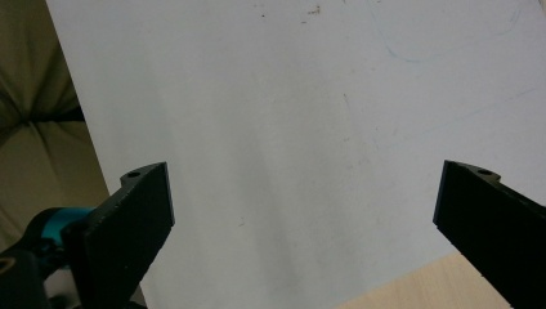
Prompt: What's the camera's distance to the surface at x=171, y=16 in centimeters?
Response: 26.7 cm

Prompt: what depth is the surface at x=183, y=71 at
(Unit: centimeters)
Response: 26.3 cm

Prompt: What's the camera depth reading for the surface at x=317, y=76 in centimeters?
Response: 28.0 cm

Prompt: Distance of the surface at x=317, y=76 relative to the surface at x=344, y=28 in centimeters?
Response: 6.1 cm

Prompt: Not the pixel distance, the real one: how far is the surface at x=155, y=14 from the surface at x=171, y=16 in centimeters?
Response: 1.6 cm

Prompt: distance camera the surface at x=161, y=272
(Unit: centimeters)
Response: 24.3 cm

